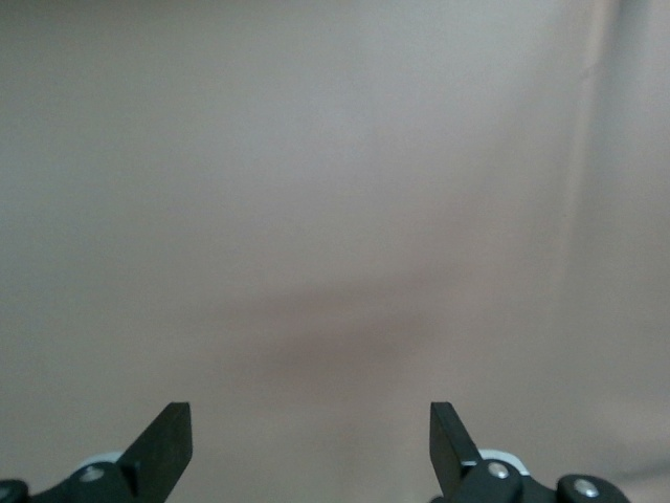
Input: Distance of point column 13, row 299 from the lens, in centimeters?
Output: 61.8 centimeters.
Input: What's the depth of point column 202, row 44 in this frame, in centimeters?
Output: 56.2 centimeters.
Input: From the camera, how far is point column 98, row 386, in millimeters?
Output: 647 millimeters.
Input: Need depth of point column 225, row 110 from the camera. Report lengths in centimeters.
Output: 57.9 centimeters.
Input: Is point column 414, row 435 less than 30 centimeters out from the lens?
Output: No.
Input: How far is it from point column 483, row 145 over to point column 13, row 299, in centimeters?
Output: 75.1 centimeters.
